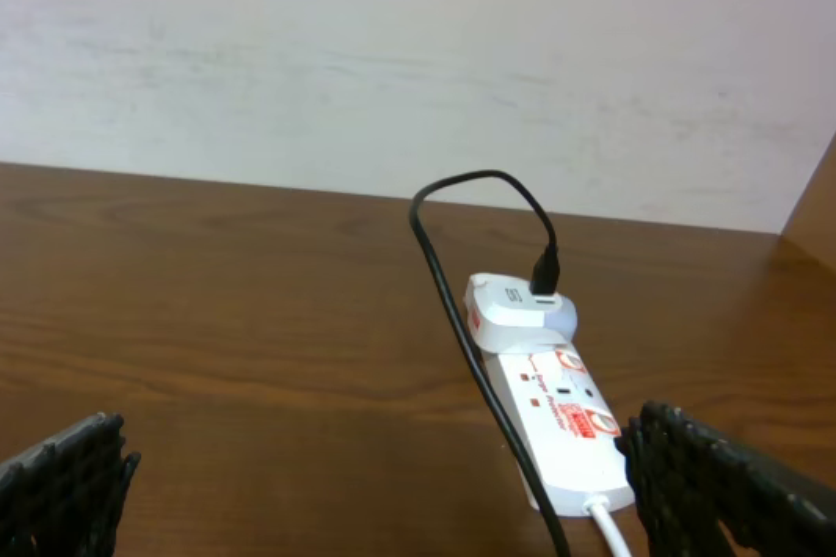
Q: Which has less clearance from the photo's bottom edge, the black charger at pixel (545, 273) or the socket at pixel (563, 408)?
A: the socket
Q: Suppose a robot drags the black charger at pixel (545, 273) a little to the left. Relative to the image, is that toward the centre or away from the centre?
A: toward the centre
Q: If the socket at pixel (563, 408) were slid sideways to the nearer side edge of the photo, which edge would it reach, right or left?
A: right
